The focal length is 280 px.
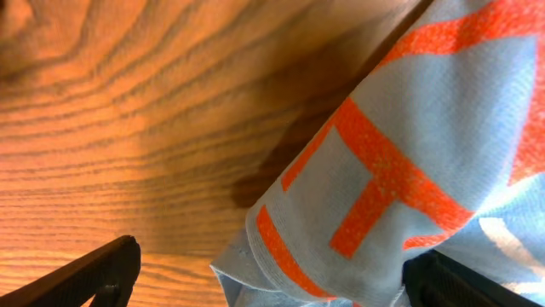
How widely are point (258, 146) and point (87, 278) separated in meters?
0.064

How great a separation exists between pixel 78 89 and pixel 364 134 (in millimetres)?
117

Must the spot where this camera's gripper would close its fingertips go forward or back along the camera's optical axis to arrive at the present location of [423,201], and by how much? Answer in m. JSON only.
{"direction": "back", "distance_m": 0.025}

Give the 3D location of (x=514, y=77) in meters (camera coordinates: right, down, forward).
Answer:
(0.053, -0.017, 0.060)

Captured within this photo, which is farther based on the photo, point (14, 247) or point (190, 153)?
point (14, 247)

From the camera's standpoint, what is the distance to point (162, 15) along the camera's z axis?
0.313ft

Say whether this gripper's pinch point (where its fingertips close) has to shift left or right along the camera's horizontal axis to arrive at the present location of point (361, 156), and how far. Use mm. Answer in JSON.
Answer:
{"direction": "right", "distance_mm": 25}

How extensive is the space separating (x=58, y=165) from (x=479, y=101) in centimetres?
17.1

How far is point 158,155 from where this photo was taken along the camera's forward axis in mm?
117

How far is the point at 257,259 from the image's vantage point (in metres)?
0.096

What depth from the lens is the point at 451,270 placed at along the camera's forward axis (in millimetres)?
72

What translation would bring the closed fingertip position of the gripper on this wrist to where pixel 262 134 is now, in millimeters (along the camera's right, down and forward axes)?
(-3, -41, 6)

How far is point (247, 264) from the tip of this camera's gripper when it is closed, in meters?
0.016

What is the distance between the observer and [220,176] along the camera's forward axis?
0.112 m

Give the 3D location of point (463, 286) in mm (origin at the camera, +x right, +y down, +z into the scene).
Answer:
(46, 32, 67)

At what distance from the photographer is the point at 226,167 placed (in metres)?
0.110

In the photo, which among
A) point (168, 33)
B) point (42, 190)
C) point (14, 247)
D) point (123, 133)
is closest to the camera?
point (168, 33)

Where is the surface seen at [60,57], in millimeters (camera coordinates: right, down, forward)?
(-88, -40, 113)

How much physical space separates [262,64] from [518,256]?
9.8 cm

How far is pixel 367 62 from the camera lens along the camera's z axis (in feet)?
0.275

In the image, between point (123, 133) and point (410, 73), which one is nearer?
point (410, 73)

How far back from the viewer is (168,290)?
0.147m

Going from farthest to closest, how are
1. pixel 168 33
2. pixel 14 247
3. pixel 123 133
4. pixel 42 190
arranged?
pixel 14 247
pixel 42 190
pixel 123 133
pixel 168 33

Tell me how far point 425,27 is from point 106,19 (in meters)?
0.107

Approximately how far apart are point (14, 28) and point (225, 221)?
0.119 meters

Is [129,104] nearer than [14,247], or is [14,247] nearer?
[129,104]

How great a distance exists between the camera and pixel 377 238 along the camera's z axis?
3.02 inches
